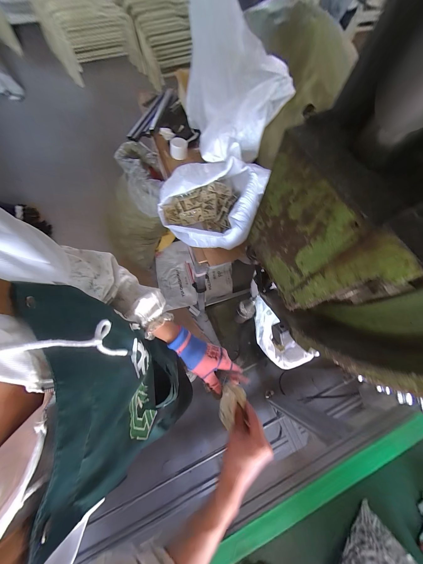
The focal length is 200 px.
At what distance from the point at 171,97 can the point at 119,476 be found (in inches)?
51.85

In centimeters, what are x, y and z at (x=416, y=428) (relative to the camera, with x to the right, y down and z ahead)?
(52.7, 37.7, 50.4)

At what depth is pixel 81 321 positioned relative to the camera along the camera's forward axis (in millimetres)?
234

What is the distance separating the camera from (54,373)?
0.17m

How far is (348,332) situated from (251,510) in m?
0.57

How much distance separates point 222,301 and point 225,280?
242mm

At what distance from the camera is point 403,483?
471 millimetres

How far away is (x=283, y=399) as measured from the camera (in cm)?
110.0

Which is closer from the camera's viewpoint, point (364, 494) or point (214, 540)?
point (214, 540)

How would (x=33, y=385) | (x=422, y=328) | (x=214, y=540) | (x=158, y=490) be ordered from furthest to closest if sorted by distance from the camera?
(x=158, y=490) > (x=214, y=540) > (x=33, y=385) > (x=422, y=328)

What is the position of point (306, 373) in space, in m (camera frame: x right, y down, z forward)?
(0.627, 0.607, 1.298)

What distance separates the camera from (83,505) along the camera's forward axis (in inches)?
7.34

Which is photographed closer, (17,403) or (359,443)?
(17,403)

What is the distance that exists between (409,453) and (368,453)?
0.11m

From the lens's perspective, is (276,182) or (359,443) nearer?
(276,182)

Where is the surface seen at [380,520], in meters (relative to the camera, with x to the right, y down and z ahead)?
(0.375, 0.529, 0.436)

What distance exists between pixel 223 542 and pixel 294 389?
974 millimetres

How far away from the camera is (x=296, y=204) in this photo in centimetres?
13.6

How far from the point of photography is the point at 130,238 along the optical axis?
1326 mm

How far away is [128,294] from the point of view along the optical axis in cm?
39.1

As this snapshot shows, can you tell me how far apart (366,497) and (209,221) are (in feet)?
2.65

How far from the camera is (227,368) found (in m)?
0.38

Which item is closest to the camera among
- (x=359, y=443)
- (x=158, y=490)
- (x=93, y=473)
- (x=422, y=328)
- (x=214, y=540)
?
(x=422, y=328)
